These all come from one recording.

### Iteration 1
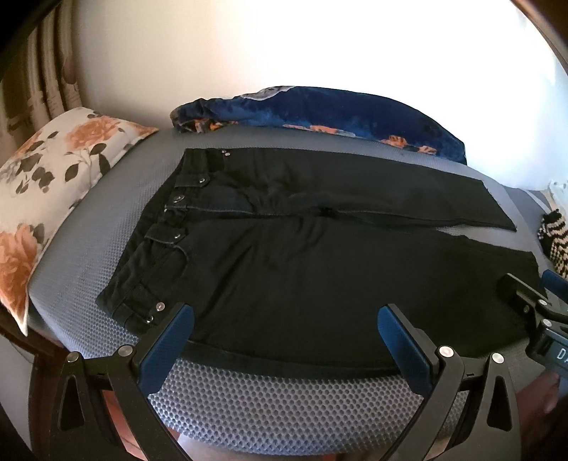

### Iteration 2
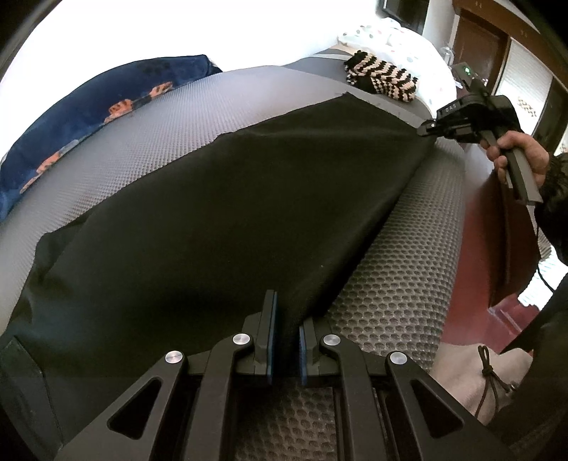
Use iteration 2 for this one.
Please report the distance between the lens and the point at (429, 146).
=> 254 millimetres.
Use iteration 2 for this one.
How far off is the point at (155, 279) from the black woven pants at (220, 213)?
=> 67 millimetres.
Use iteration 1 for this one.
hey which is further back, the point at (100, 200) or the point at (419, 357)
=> The point at (100, 200).
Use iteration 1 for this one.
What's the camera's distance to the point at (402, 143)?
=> 498 millimetres.
